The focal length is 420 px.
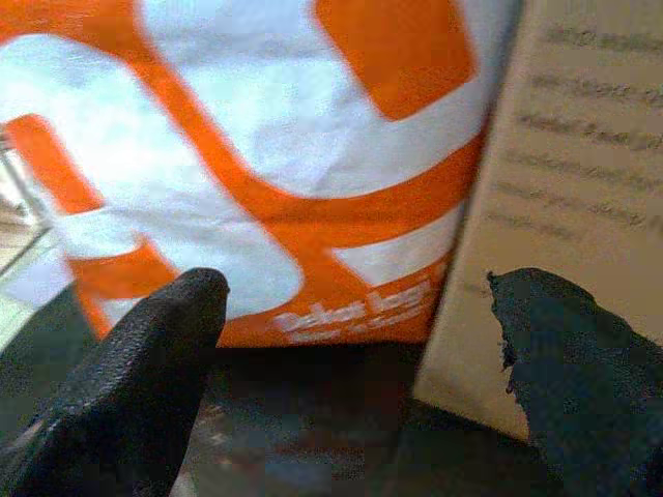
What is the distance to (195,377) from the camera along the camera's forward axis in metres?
0.08

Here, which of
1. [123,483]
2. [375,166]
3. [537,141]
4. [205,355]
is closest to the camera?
[123,483]

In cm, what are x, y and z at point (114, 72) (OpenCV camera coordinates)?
(-9.5, -7.5, 18.3)

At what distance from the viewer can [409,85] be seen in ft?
0.59

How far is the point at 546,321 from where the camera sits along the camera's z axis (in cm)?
7.9

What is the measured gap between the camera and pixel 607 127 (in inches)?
5.44

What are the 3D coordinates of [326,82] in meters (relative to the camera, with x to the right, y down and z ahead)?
(-0.002, -0.070, 0.182)

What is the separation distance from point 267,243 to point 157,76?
0.10 metres

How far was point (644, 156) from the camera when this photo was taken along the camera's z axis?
13.9 centimetres

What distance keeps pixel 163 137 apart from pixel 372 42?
4.18 inches

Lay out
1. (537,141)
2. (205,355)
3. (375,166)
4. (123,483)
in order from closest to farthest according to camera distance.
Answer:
(123,483), (205,355), (537,141), (375,166)

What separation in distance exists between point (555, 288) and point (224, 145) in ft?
0.53

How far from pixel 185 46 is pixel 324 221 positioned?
0.348 feet

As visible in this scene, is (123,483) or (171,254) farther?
(171,254)

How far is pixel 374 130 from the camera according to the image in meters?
0.20

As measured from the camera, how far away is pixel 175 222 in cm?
23.4

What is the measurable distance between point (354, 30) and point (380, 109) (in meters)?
0.03

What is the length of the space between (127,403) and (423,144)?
168mm

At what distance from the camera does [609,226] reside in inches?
6.20

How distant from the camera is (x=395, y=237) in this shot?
236mm

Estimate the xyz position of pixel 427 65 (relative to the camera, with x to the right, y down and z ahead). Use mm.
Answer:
(39, -73, 171)

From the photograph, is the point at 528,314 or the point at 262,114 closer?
the point at 528,314

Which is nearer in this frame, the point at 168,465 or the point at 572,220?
the point at 168,465
